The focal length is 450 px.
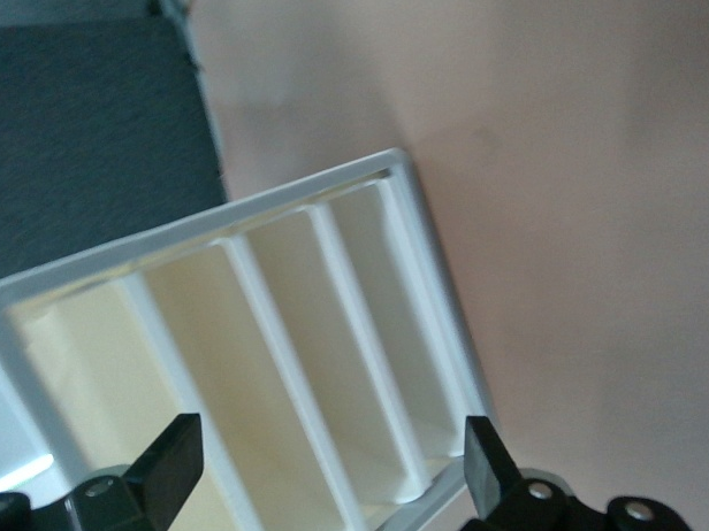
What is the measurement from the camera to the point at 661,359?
0.25 metres

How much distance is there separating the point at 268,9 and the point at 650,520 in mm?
490

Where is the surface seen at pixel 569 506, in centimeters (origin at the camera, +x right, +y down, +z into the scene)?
(4.9, 5.5, 9.9)

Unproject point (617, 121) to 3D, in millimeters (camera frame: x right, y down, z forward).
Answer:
(135, -74, 226)

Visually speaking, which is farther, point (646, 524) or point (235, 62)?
point (235, 62)

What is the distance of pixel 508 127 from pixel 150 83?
1.760ft

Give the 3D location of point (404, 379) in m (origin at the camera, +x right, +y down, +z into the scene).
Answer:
(0.046, 0.105, 0.405)

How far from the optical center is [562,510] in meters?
0.10

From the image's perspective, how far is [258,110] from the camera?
54.2 centimetres

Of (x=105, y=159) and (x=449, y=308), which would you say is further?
(x=105, y=159)

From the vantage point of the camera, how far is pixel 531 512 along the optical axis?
0.315ft

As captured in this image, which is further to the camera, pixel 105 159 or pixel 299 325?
pixel 105 159

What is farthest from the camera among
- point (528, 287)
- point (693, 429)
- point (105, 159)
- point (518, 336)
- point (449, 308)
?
point (105, 159)

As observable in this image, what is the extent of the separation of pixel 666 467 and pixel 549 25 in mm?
274

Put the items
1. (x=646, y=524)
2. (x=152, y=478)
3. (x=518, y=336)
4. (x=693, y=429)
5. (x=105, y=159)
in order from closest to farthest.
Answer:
(x=646, y=524), (x=152, y=478), (x=693, y=429), (x=518, y=336), (x=105, y=159)

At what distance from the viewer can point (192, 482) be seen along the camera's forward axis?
5.61 inches

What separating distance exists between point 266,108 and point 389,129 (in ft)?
0.71

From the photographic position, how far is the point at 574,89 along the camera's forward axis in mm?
237

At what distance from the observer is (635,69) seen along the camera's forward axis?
0.21 metres

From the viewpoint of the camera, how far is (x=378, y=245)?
1.252ft

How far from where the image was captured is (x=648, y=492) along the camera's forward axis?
0.955 ft

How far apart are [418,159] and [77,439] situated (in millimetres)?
290

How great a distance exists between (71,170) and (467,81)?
1.719ft
